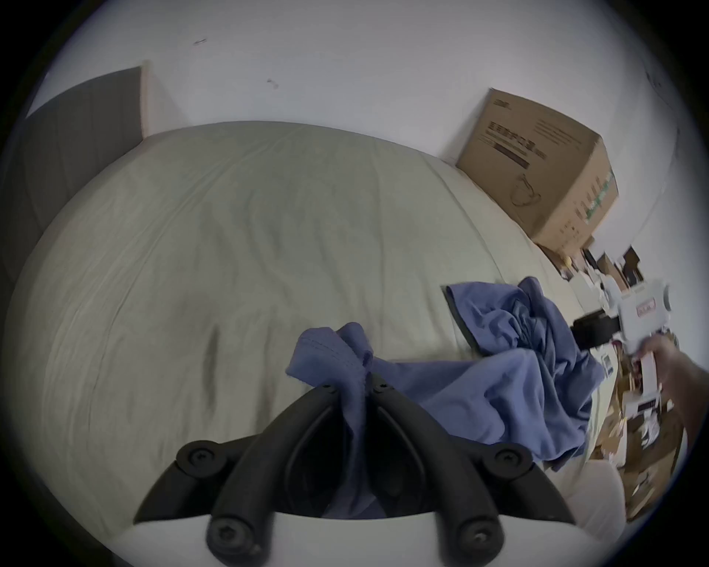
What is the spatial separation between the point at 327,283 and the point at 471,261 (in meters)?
0.23

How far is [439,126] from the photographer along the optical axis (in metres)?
0.75

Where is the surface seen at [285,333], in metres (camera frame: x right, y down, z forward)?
(-0.053, 0.038, 0.152)

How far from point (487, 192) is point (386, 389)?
0.98m

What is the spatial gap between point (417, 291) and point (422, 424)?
16.9cm

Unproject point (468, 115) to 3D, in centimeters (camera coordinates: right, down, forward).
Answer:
(55.3, -81.9, 69.7)

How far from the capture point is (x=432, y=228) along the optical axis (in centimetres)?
31.9

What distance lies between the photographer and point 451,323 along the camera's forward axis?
0.20m

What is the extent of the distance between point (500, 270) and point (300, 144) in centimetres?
53.1

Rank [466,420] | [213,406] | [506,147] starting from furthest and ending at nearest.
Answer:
[506,147], [466,420], [213,406]

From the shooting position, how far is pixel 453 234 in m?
0.33

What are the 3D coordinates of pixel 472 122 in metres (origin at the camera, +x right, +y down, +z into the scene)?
(0.587, -0.808, 0.723)

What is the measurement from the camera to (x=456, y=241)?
318 millimetres

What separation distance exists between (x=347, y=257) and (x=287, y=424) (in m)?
0.18

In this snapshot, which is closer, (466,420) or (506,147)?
(466,420)

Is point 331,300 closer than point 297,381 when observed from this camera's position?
No

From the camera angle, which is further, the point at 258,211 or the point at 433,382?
the point at 258,211

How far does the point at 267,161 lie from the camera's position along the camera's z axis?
0.34 m

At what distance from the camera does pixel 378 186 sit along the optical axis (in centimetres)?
36.8

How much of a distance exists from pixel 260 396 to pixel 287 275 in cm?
10.7

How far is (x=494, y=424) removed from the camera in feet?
0.40

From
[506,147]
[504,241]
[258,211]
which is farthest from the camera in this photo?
[506,147]

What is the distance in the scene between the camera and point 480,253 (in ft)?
1.05
